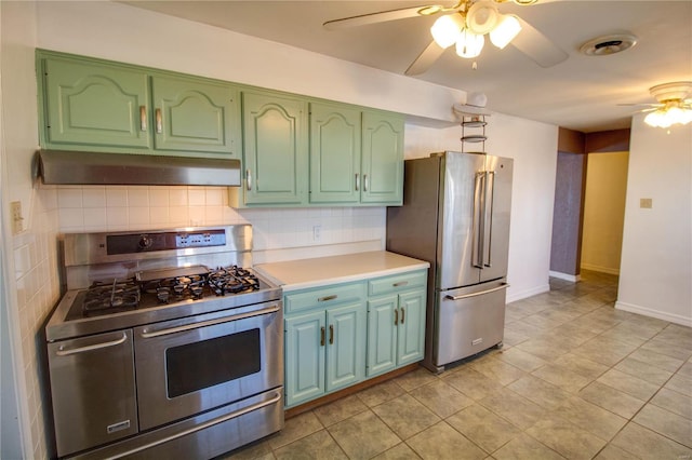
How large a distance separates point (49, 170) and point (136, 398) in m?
1.14

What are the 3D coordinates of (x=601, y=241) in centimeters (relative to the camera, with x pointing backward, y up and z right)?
(-615, -20, 460)

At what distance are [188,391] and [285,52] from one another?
212cm

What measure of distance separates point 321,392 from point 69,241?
5.67ft

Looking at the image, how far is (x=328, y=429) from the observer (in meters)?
2.14

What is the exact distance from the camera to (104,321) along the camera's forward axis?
1.53 metres

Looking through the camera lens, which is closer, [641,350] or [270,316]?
[270,316]

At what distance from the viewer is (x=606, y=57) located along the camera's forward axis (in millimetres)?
2371

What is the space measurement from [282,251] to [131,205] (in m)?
1.05

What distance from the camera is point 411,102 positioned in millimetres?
2879

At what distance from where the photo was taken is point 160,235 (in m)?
2.07

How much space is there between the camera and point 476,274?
2873mm

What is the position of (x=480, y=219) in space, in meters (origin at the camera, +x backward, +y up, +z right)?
(-2.82, 0.08, 1.11)

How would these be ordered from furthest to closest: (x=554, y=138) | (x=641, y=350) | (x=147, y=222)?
(x=554, y=138)
(x=641, y=350)
(x=147, y=222)

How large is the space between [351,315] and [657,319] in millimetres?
4011

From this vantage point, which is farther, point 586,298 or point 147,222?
point 586,298

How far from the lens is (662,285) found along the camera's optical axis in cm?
399

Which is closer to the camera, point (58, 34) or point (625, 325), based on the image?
point (58, 34)

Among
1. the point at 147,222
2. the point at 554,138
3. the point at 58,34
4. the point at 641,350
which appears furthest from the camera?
the point at 554,138

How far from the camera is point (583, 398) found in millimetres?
2467

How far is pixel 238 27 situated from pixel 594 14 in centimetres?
197

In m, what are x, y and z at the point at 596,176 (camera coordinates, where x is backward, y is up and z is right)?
(-6.11, 0.96, 4.48)

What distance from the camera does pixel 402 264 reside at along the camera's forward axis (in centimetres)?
268
